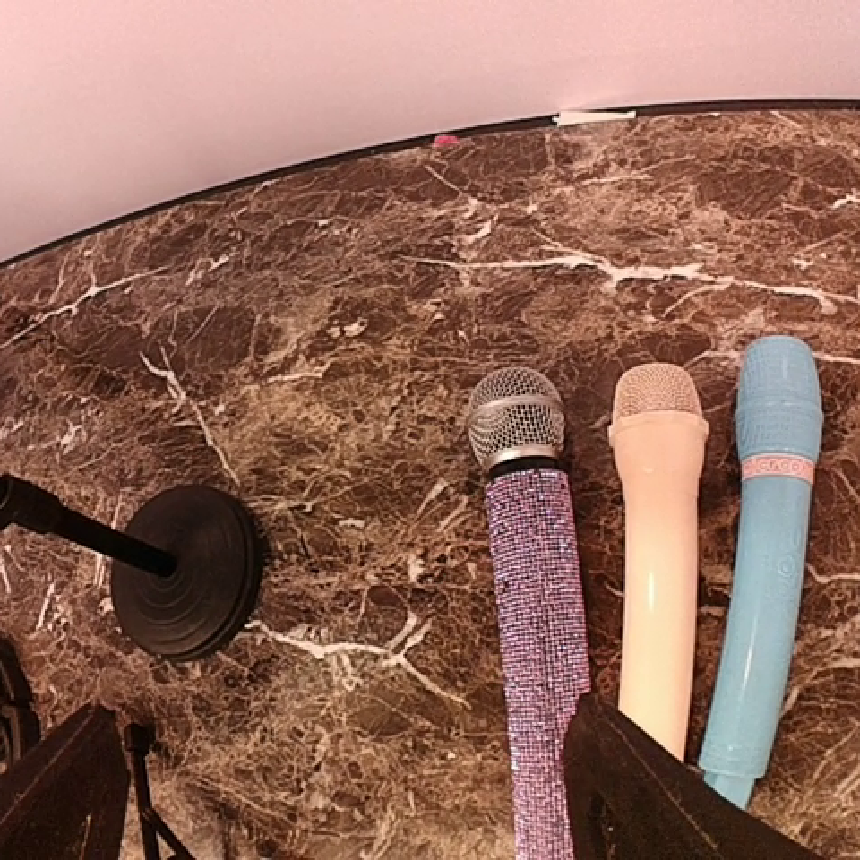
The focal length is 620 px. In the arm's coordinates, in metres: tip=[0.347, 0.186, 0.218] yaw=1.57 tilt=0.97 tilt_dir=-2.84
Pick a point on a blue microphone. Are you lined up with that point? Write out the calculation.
Blue microphone: at (780, 398)
Going straight down, the gripper lands at: (511, 719)
Error right in the picture ≈ 0.143 m
Error up in the picture ≈ 0.119 m
Picture right, in the arm's axes = (cos(yaw), sin(yaw)) = (cos(1.57), sin(1.57)) = (0.001, 1.000)
Picture up, in the arm's axes = (-sin(yaw), cos(yaw)) = (-1.000, 0.001)
Move = error right × picture right + error up × picture up = 0.143 × (0.001, 1.000) + 0.119 × (-1.000, 0.001) = (-0.119, 0.143) m
Goal = tip + move = (0.347, 0.186) + (-0.119, 0.143) = (0.228, 0.329) m
Distance to move = √((-0.119)² + 0.143²) = 0.186 m
Lined up (within 0.02 m)? 0.186 ≥ 0.02, so no
